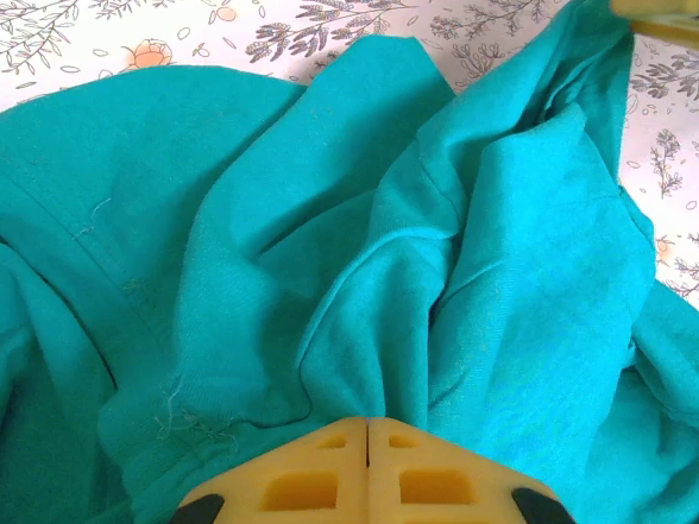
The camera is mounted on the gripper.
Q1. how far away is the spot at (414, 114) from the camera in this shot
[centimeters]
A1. 19.6 cm

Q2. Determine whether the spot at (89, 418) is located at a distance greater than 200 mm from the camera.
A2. no

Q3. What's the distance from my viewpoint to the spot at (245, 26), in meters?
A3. 0.240 m

